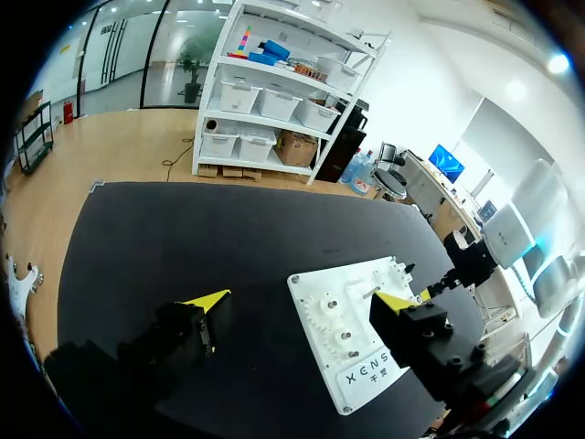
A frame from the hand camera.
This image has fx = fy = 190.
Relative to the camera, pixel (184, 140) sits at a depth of 1.52 m.
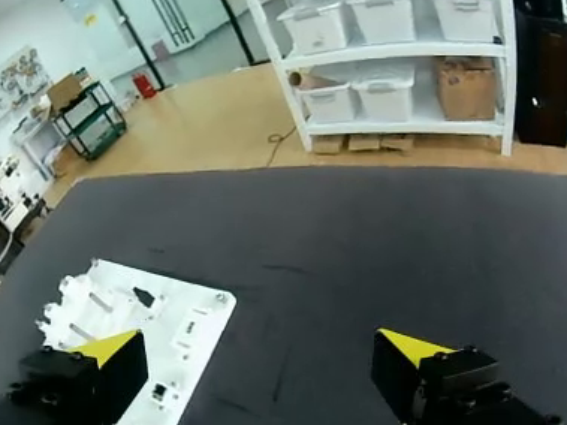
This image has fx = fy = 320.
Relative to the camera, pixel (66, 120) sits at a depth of 2.81 m.
